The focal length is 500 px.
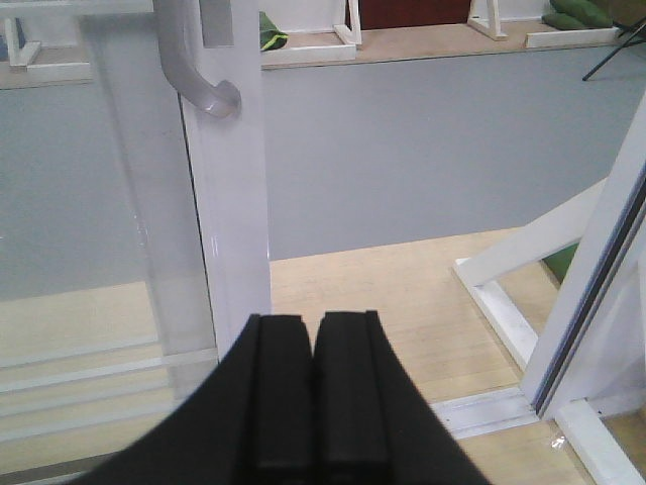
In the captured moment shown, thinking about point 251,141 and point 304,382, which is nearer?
point 304,382

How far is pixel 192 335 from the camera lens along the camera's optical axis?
2.214ft

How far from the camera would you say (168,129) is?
19.41 inches

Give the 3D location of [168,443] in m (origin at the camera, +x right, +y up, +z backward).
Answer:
(-0.020, -0.032, -0.072)

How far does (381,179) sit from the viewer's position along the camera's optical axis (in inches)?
69.33

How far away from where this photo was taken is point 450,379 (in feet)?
3.537

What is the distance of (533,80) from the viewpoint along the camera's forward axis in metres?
2.504

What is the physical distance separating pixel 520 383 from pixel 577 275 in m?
0.332

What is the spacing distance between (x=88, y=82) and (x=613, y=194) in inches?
28.24

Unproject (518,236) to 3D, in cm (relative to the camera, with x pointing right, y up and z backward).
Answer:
(45.2, -3.5, -108.4)

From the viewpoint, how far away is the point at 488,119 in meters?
2.150

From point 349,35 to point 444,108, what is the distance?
769mm

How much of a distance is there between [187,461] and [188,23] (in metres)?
0.408

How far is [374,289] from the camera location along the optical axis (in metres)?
1.296

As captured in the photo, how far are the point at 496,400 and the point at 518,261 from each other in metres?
0.297

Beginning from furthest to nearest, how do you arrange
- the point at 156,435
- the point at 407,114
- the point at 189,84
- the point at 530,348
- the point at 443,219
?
the point at 407,114
the point at 443,219
the point at 530,348
the point at 189,84
the point at 156,435

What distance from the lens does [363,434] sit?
0.251 feet

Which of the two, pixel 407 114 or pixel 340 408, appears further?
pixel 407 114

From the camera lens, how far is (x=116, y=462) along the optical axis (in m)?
0.068

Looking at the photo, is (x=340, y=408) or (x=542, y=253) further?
(x=542, y=253)

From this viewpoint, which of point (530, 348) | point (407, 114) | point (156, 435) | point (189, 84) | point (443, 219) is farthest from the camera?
point (407, 114)

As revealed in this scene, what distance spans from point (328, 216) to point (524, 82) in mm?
1508

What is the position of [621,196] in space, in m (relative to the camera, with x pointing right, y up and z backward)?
(0.454, 0.035, -0.729)
